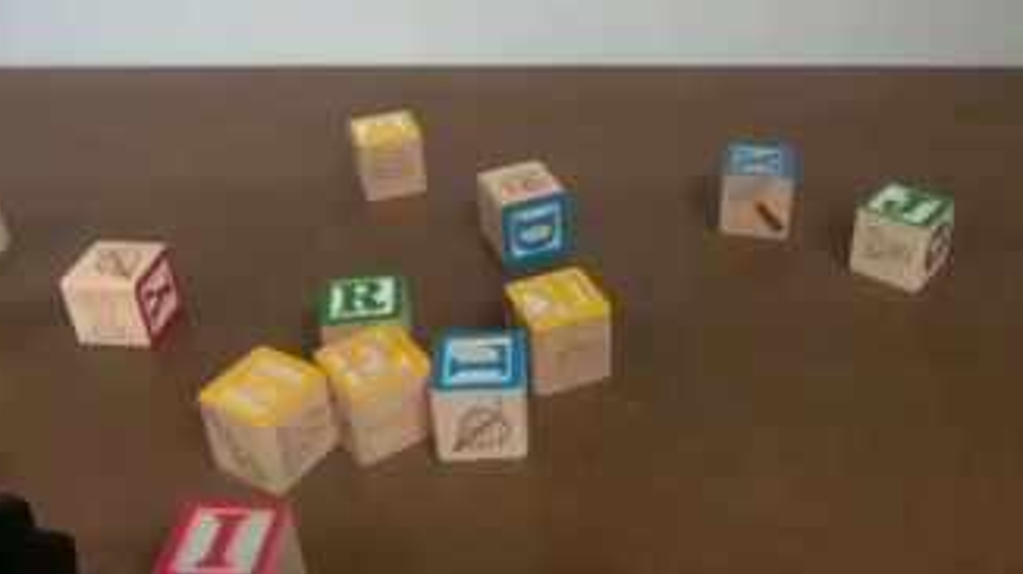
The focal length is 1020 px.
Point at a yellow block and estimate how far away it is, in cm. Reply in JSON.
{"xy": [262, 387], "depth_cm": 33.1}
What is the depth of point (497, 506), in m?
0.323
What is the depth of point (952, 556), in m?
0.300
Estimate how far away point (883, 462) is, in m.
0.333
